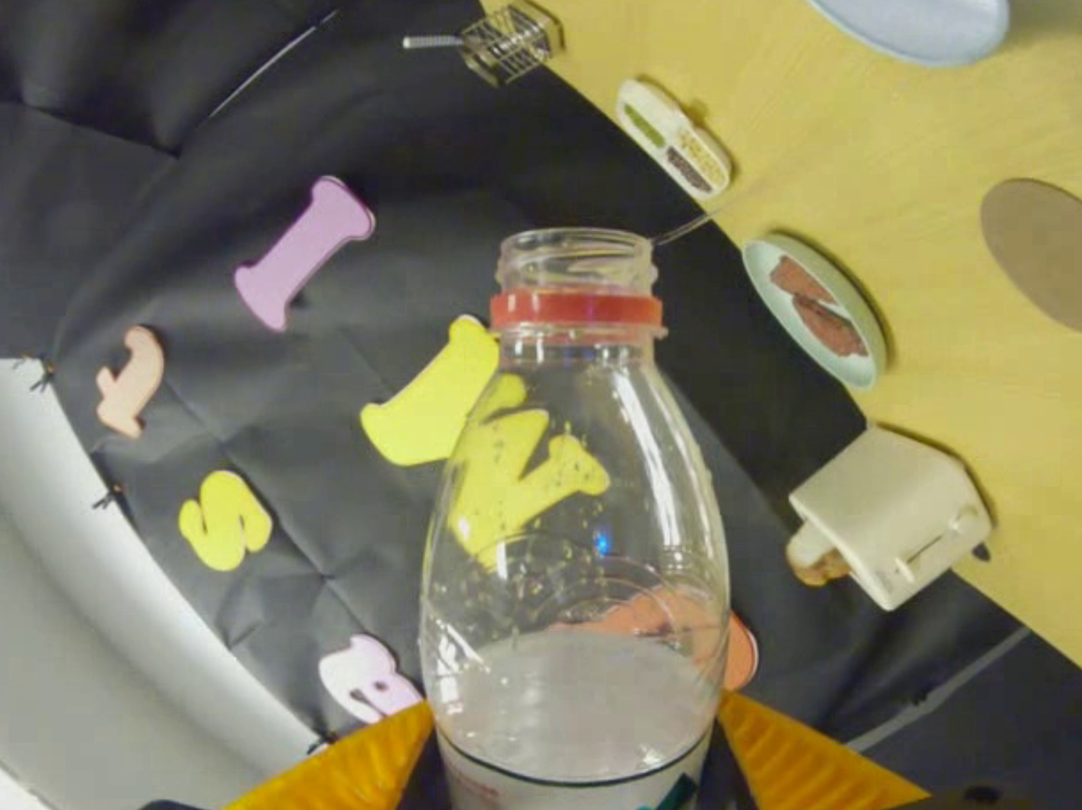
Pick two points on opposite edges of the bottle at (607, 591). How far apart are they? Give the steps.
Real size ≈ 5.5 cm
Edge pixels: (424, 585), (727, 595)
Apparent size = sqrt((727 - 424)^2 + (595 - 585)^2) = 303 px
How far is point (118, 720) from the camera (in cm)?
112.8
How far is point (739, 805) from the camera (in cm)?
8.5
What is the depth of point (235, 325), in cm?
91.4
